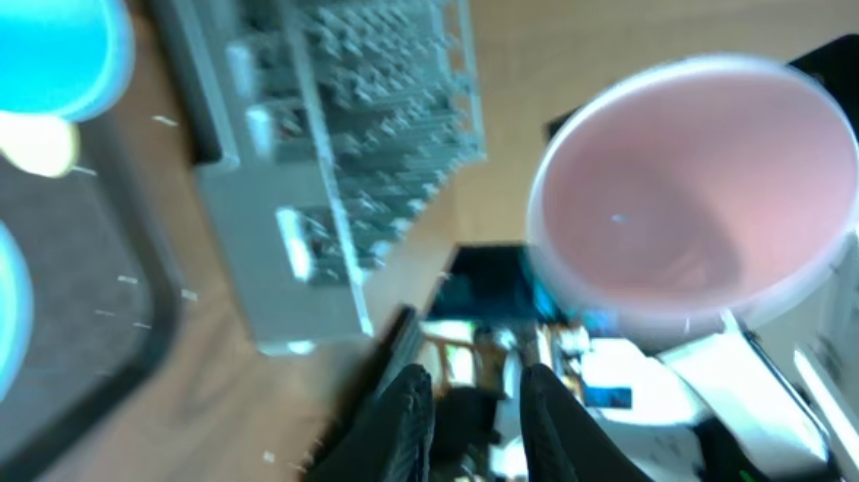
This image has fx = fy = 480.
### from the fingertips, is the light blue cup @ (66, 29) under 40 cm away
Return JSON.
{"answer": true}

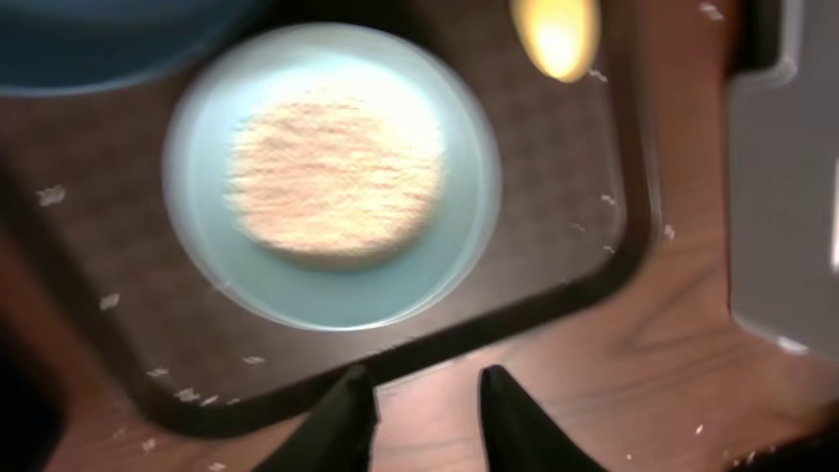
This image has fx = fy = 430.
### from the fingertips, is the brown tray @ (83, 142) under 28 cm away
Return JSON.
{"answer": true}

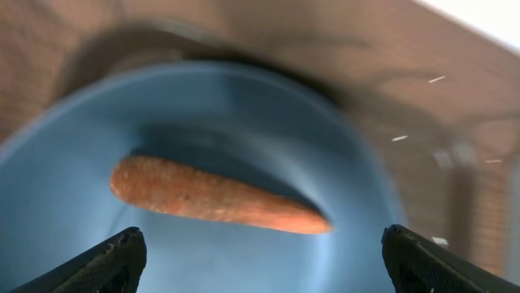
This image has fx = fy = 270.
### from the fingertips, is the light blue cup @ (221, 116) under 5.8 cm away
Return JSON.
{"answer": false}

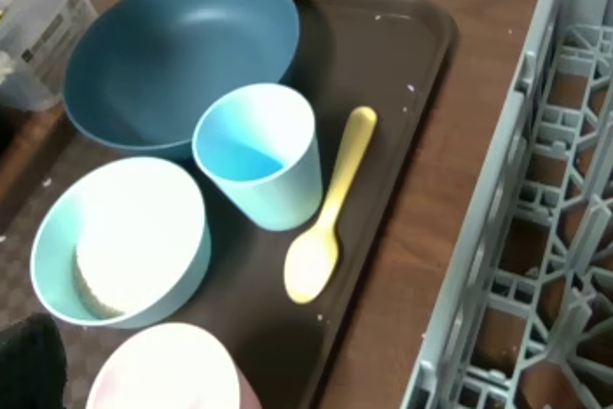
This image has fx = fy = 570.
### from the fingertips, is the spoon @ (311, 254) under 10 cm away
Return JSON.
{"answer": false}

